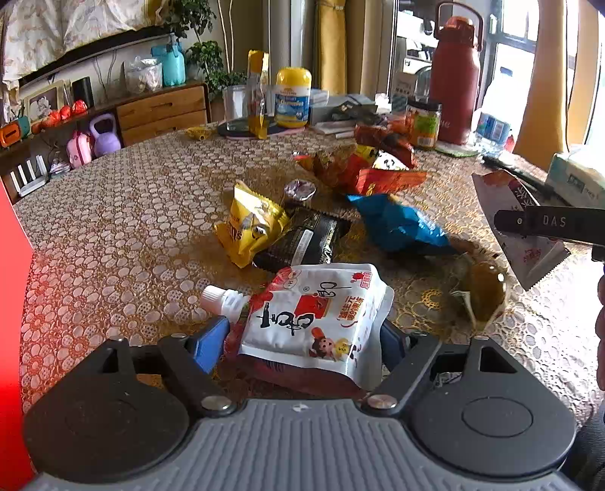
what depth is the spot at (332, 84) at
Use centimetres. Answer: 136.0 cm
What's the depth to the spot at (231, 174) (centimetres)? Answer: 32.8 cm
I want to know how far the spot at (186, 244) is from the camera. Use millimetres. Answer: 228 mm
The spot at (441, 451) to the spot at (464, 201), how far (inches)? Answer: 12.6 in
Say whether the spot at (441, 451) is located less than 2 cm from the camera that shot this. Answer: no
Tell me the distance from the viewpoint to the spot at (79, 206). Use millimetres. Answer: 286 mm
